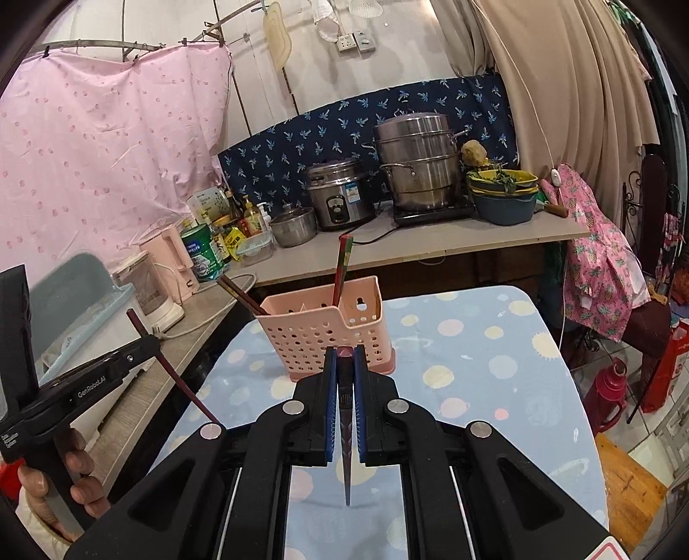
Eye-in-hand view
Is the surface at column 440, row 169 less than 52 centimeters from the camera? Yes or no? No
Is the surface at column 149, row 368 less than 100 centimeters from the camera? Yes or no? Yes
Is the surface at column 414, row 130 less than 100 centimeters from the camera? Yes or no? Yes
